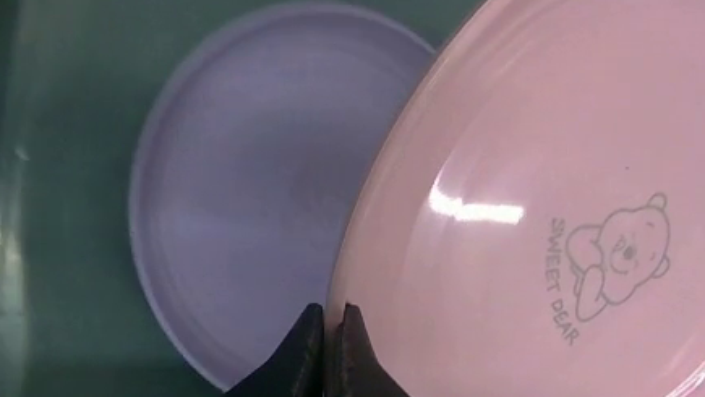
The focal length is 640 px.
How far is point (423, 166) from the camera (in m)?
0.152
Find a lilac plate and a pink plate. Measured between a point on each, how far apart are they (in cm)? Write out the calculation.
Lilac plate: pixel (266, 128), depth: about 29.9 cm
Pink plate: pixel (611, 229), depth: about 18.2 cm
Difference in the image plane: about 12.6 cm
Depth difference = 29.9 - 18.2 = 11.7 cm
Total distance = sqrt(difference in the image plane^2 + depth difference^2) = sqrt(12.6^2 + 11.7^2) = 17.2 cm
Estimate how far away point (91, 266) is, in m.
0.282
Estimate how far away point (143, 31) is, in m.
0.288
